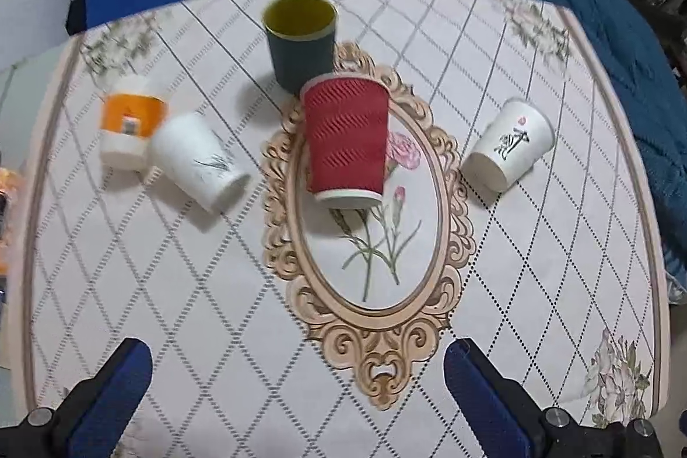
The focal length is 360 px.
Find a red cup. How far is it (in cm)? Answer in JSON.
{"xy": [346, 107], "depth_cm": 30.1}
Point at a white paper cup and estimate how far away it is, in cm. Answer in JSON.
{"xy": [518, 135], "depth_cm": 30.4}
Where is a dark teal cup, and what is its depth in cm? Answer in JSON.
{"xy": [298, 22], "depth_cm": 32.3}
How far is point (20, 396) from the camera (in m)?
0.332
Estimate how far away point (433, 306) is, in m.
0.334
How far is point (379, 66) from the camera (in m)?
0.402
